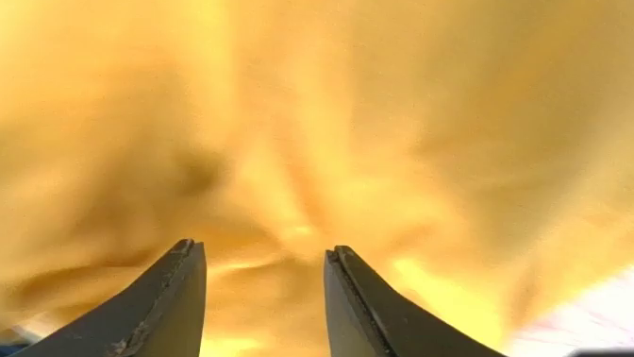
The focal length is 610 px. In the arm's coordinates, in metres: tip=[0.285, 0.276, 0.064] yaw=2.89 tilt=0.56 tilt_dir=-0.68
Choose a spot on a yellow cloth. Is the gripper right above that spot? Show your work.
Yellow cloth: at (462, 58)
Spot straight below the gripper: (335, 161)
Gap right in the image ≈ 0.030 m
Gap up in the image ≈ 0.040 m
Image right, in the arm's axes = (cos(yaw), sin(yaw)) = (cos(2.89), sin(2.89)) = (-0.969, 0.249)
Image up, in the arm's axes = (-sin(yaw), cos(yaw)) = (-0.249, -0.969)
Move = gap right * image right + gap up * image up = 0.030 * (-0.969, 0.249) + 0.040 * (-0.249, -0.969) = (-0.039, -0.031) m
New position = tip + move = (0.285, 0.276) + (-0.039, -0.031) = (0.246, 0.245) m
Length of the move = sqrt((-0.039)^2 + (-0.031)^2) = 0.050 m
Lined up (within 0.02 m)? 0.050 >= 0.02, so no
